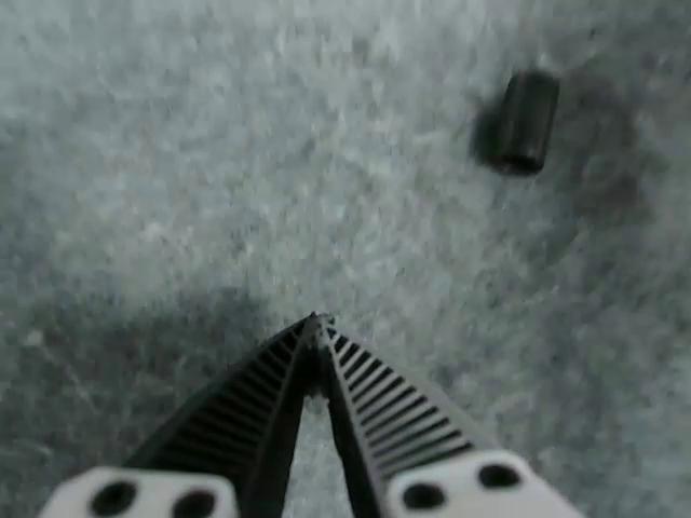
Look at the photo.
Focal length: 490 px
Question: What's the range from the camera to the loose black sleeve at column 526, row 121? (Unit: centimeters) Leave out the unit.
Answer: 16.3

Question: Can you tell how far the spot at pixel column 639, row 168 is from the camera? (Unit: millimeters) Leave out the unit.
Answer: 172

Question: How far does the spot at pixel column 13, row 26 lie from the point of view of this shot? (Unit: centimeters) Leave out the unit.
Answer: 19.2

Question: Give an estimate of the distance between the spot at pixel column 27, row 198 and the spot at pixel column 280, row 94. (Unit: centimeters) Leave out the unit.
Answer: 9.6

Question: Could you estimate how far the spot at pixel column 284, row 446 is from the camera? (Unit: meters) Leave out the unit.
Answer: 0.099

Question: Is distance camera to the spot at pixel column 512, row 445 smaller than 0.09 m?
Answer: no

